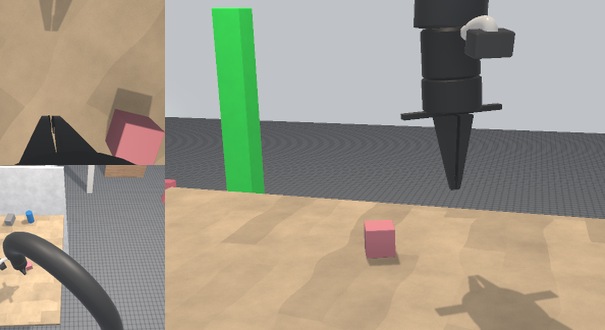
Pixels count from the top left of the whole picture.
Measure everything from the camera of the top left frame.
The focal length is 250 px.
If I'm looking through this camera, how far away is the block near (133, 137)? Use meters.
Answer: 0.213 m
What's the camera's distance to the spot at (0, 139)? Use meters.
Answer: 0.232 m
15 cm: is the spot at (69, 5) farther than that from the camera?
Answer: yep
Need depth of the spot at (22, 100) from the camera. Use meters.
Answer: 0.226 m
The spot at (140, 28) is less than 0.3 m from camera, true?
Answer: yep
